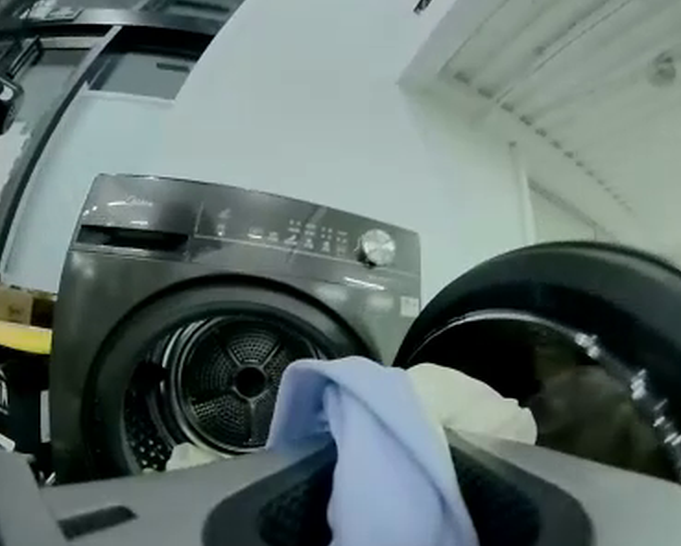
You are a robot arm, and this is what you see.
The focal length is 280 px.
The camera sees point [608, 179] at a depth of 2.4 m.
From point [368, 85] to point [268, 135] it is 0.8 m.
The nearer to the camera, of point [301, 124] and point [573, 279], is point [573, 279].
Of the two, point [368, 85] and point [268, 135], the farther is point [368, 85].
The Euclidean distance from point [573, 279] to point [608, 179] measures 3.9 m.
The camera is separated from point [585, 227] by 2.7 m.
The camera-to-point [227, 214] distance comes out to 0.4 m.
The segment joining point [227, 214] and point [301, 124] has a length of 1.2 m.
